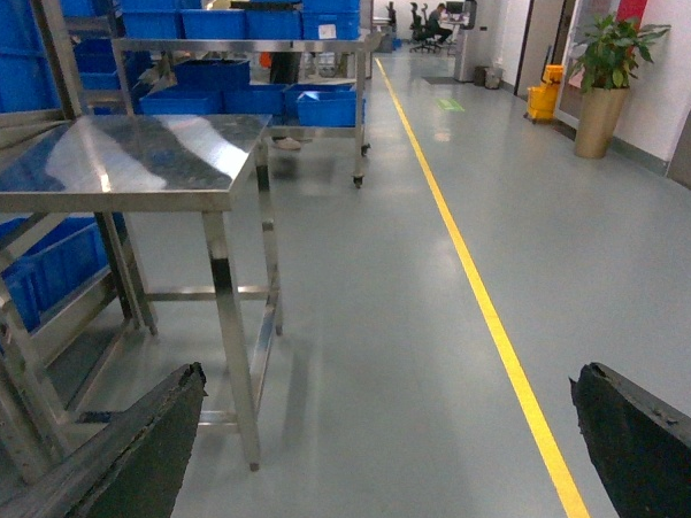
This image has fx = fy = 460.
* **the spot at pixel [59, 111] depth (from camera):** 1310 millimetres
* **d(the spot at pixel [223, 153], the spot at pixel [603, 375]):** 1007 millimetres
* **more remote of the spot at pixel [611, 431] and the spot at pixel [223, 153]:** the spot at pixel [223, 153]
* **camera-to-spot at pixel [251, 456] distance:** 1179 millimetres
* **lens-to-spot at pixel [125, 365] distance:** 1566 millimetres
